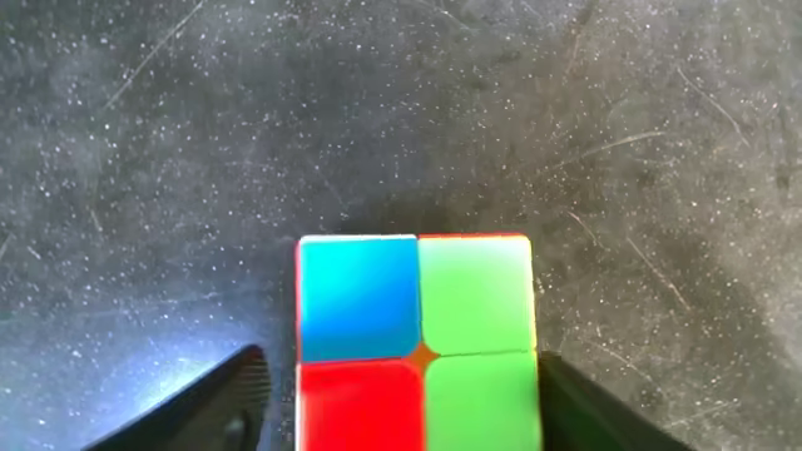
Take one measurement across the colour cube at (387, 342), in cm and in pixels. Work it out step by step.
Physical size ≈ 4.7 cm
Endpoints: (298, 342), (534, 342)
Apparent size = 534 - 298 = 236 px
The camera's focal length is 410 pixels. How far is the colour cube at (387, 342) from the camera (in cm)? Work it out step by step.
Distance = focal length * physical size / apparent size = 410 * 4.7 / 236 = 8.2 cm
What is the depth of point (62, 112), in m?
0.127
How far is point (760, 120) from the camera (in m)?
0.156
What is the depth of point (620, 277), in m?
0.142
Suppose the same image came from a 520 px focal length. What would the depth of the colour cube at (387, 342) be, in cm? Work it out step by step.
Distance = focal length * physical size / apparent size = 520 * 4.7 / 236 = 10.4 cm
